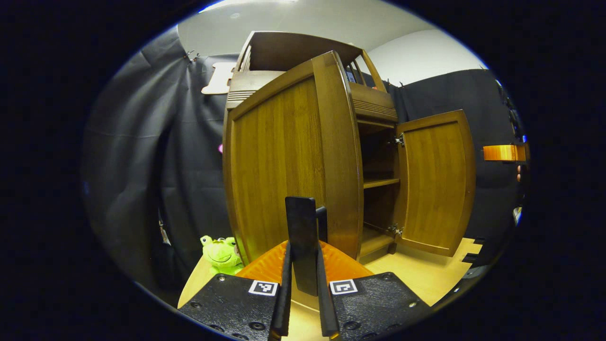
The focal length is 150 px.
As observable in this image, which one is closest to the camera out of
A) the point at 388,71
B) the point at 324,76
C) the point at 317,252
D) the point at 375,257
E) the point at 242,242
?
the point at 317,252

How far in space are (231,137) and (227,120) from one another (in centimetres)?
5.6

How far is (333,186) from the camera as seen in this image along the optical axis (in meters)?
0.147

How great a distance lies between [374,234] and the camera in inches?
22.90

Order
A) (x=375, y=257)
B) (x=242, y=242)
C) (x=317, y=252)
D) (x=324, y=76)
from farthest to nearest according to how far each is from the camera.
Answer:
(x=375, y=257) > (x=242, y=242) > (x=324, y=76) > (x=317, y=252)

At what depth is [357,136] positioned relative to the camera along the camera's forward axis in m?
0.128

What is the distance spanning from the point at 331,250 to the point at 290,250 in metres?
0.035

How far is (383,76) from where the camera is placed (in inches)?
41.18

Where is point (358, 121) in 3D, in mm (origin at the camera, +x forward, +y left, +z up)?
(401, -164, 170)

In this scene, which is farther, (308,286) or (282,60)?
(282,60)

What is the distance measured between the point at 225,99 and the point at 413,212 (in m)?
1.025

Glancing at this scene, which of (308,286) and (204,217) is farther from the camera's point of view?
(204,217)

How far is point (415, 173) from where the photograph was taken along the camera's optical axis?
0.403 metres

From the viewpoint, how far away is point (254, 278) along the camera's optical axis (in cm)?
6.7

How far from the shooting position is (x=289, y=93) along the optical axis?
0.178 metres

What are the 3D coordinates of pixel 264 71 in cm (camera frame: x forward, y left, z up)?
(31.9, 10.2, 31.5)

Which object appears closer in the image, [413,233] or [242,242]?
[242,242]

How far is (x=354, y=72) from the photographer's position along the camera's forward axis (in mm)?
620

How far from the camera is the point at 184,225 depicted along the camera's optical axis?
0.524m

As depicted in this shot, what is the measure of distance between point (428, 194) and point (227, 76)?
112.2 centimetres

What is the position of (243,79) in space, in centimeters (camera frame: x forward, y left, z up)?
(29.8, 15.0, 27.1)

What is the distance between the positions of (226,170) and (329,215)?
9.96 inches

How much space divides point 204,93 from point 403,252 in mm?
1343
